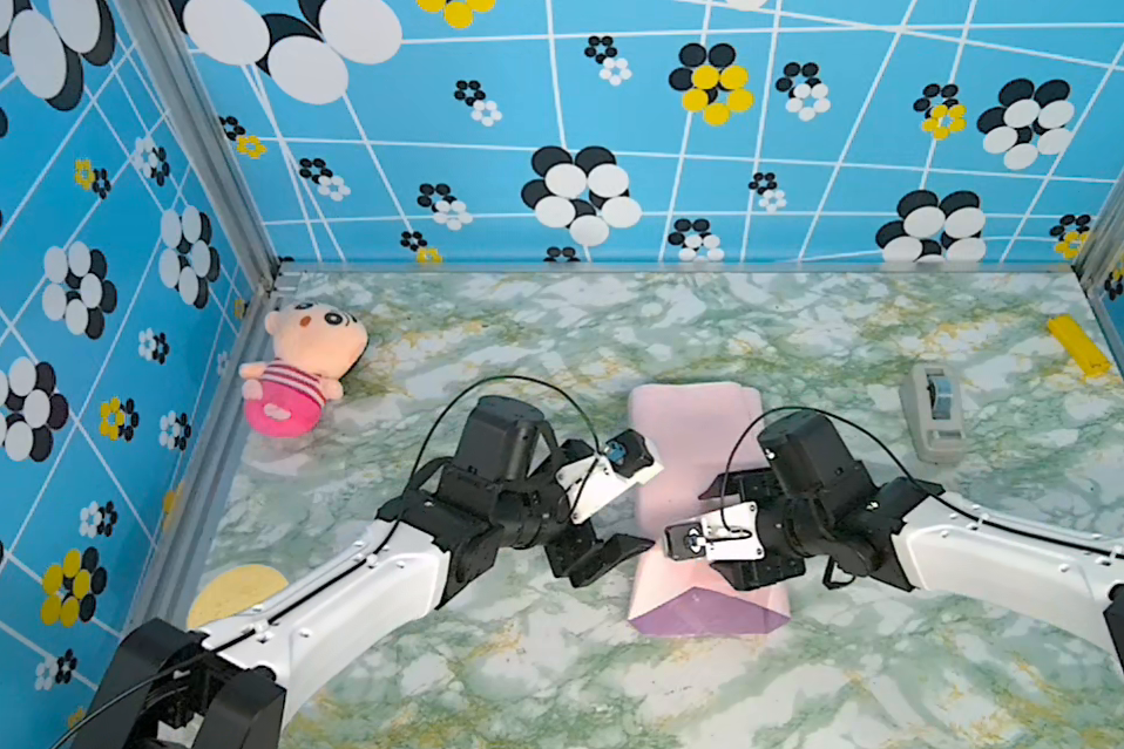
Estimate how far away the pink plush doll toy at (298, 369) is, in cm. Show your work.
Edge pixels: (265, 435), (331, 303)
True size ~ 17.5 cm
Apparent size = sqrt((331 - 265)**2 + (435 - 303)**2) = 148 px
Focal length ~ 860 px
Distance = focal length * true size / apparent size = 860 * 17.5 / 148 = 101.7 cm
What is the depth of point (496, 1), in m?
0.97
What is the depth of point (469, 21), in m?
0.99
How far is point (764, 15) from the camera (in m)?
0.98
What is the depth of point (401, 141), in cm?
110.8
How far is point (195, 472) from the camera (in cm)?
108.2
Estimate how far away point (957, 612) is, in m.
0.91
